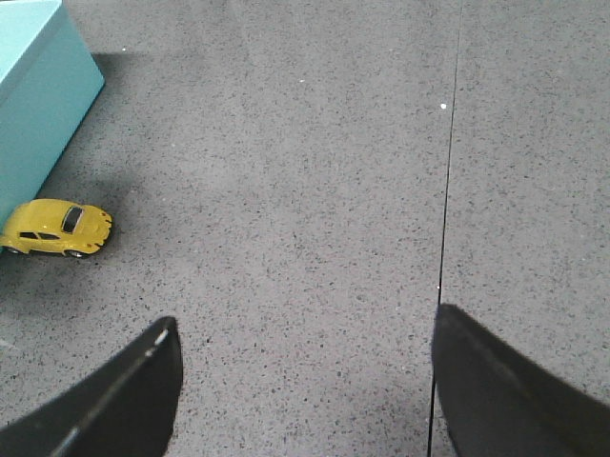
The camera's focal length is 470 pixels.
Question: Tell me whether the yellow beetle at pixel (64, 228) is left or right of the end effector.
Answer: Left.

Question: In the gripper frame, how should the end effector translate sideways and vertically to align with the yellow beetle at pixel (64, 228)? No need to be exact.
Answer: Left: 8 inches / down: 3 inches.

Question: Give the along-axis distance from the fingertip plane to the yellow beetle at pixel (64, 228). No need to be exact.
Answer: 11 inches.

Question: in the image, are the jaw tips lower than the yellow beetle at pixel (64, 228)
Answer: Yes.

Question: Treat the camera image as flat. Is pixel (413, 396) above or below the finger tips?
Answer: Below.

